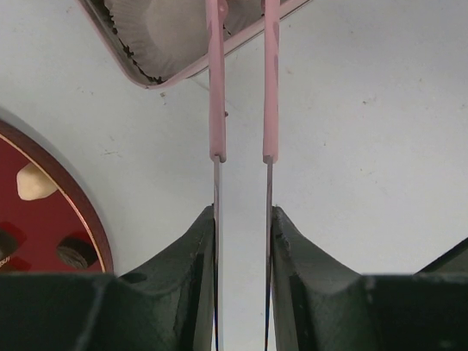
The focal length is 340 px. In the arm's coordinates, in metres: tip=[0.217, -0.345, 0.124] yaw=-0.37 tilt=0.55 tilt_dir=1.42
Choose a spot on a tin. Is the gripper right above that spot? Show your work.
Tin: at (173, 30)
Spot straight below the gripper: (265, 144)
Offset right in the picture ≈ -0.061 m
Offset up in the picture ≈ 0.079 m
Picture right, in the arm's axes = (cos(yaw), sin(yaw)) = (cos(-0.37), sin(-0.37)) = (0.932, -0.362)
Picture up, in the arm's axes = (-sin(yaw), cos(yaw)) = (0.362, 0.932)
Move = offset right × picture right + offset up × picture up = -0.061 × (0.932, -0.362) + 0.079 × (0.362, 0.932) = (-0.028, 0.096) m
Target = tip + move = (0.217, -0.345) + (-0.028, 0.096) = (0.189, -0.249) m
Length of the move = √((-0.028)² + 0.096²) = 0.100 m
Lined up (within 0.02 m)? 0.100 ≥ 0.02, so no
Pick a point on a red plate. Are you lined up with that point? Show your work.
Red plate: at (4, 155)
Spot straight below the gripper: (265, 144)
Offset right in the picture ≈ -0.222 m
Offset up in the picture ≈ -0.015 m
Picture right, in the arm's axes = (cos(yaw), sin(yaw)) = (cos(-0.37), sin(-0.37)) = (0.932, -0.362)
Picture up, in the arm's axes = (-sin(yaw), cos(yaw)) = (0.362, 0.932)
Move = offset right × picture right + offset up × picture up = -0.222 × (0.932, -0.362) + (-0.015) × (0.362, 0.932) = (-0.212, 0.066) m
Target = tip + move = (0.217, -0.345) + (-0.212, 0.066) = (0.005, -0.279) m
Length of the move = √((-0.212)² + 0.066²) = 0.222 m
Lined up (within 0.02 m)? 0.222 ≥ 0.02, so no
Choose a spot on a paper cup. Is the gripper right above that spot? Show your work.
Paper cup: at (172, 13)
Spot straight below the gripper: (265, 144)
Offset right in the picture ≈ -0.061 m
Offset up in the picture ≈ 0.090 m
Picture right, in the arm's axes = (cos(yaw), sin(yaw)) = (cos(-0.37), sin(-0.37)) = (0.932, -0.362)
Picture up, in the arm's axes = (-sin(yaw), cos(yaw)) = (0.362, 0.932)
Move = offset right × picture right + offset up × picture up = -0.061 × (0.932, -0.362) + 0.090 × (0.362, 0.932) = (-0.024, 0.106) m
Target = tip + move = (0.217, -0.345) + (-0.024, 0.106) = (0.193, -0.239) m
Length of the move = √((-0.024)² + 0.106²) = 0.109 m
Lined up (within 0.02 m)? 0.109 ≥ 0.02, so no
